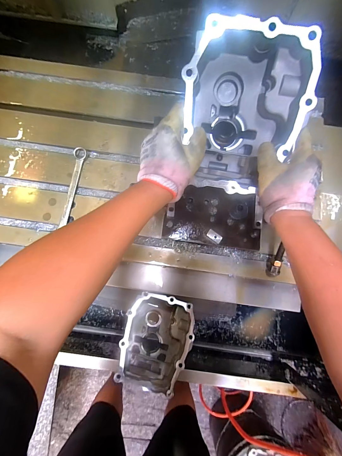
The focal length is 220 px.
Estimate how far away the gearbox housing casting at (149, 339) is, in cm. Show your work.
Edges: (173, 296), (144, 390)
True span ~ 29.7 cm
Span in the image = sqrt((173 - 144)**2 + (390 - 296)**2) = 98 px
Distance = focal length * true span / span in the image = 220 * 29.7 / 98 = 66.7 cm
